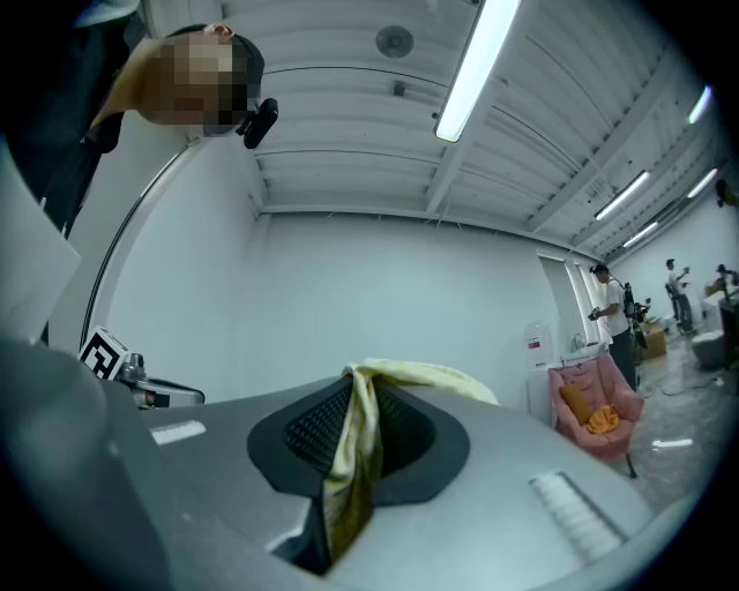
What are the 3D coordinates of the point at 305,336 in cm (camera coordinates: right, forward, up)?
(-51.5, 138.5, -37.5)

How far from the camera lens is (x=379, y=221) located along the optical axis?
198.7 cm

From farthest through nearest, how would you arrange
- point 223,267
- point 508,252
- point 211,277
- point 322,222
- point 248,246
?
point 508,252
point 322,222
point 248,246
point 223,267
point 211,277

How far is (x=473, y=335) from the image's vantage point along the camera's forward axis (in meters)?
1.567

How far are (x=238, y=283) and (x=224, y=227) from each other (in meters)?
0.539

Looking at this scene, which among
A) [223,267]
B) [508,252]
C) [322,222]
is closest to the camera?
[223,267]

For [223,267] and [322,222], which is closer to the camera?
[223,267]

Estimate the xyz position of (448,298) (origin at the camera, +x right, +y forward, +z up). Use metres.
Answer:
(0.825, 1.690, -0.072)

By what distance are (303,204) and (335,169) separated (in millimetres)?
502

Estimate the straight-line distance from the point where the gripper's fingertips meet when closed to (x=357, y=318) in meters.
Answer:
1.409

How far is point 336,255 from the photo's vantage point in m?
1.725

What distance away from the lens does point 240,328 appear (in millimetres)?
1329

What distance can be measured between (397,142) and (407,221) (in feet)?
3.005

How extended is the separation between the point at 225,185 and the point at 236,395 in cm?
172.9

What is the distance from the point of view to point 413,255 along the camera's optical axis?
6.057 ft

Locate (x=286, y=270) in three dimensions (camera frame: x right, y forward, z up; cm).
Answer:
(-77.6, 159.7, 19.9)

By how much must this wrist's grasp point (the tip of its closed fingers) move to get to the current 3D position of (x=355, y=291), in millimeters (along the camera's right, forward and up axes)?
(-107, 1491, 52)

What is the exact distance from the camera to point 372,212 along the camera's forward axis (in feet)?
6.155

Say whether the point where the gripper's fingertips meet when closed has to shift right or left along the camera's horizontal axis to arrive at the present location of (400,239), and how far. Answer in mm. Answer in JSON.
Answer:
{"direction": "right", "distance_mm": 373}

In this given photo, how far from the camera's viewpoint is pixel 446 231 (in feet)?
6.808

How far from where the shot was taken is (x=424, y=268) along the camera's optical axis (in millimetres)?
1796

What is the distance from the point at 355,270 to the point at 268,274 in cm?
84.4

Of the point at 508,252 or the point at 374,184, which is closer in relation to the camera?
the point at 374,184

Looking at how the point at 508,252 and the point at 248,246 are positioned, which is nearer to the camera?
the point at 248,246

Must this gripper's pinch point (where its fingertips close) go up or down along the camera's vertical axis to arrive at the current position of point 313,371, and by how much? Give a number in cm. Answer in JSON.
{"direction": "down", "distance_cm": 57.9}

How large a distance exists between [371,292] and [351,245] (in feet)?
1.857

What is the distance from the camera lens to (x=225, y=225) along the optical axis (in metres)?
1.196
